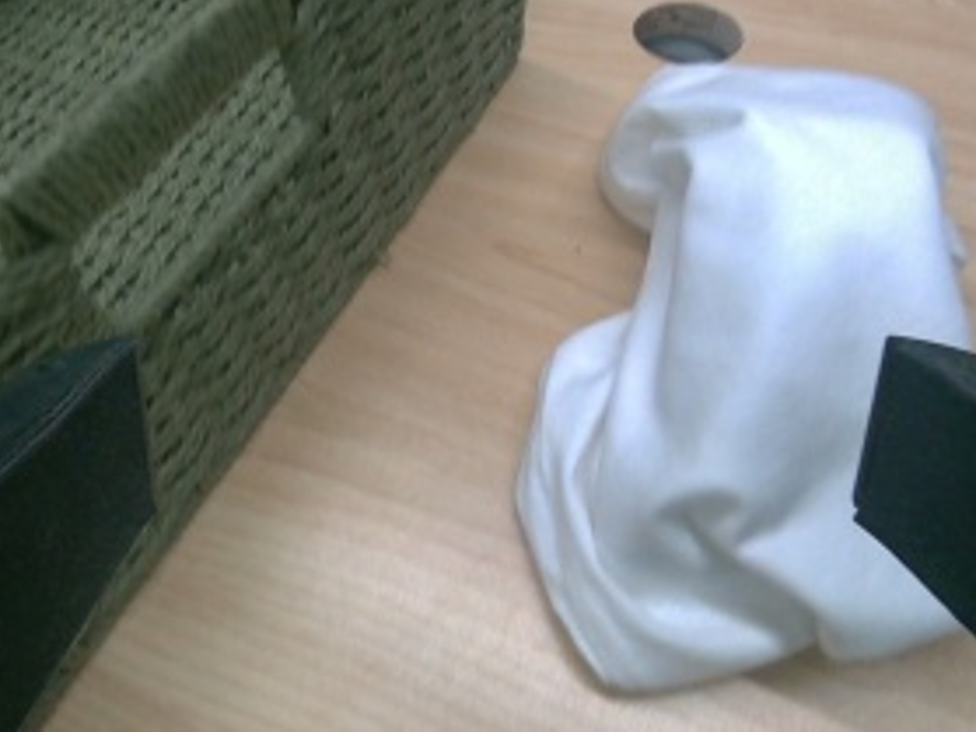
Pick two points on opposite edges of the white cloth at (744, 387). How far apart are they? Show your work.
Physical size ≈ 17.1 cm
Edges: (730, 672), (760, 70)
Size in the image = √((760 − 730)² + (672 − 70)²) = 603 px
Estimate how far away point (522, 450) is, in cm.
23.3
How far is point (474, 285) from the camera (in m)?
0.27
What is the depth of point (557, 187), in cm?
29.8
